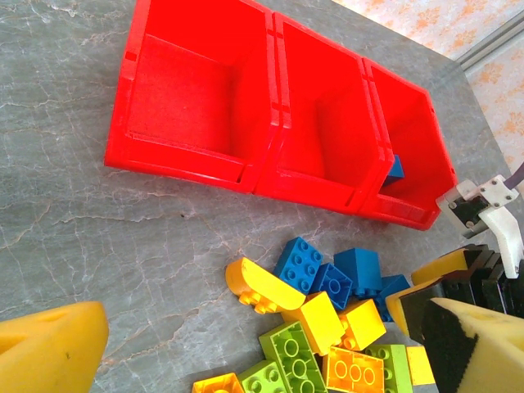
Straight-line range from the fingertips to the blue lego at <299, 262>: 200 millimeters.
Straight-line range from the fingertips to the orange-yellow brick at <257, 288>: 157 millimeters.
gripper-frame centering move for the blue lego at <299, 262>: Right 33 millimeters, down 107 millimeters.
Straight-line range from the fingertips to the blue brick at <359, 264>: 239 millimeters.
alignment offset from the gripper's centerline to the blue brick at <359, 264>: Right 93 millimeters, down 121 millimeters.
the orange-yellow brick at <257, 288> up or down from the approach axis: Down.
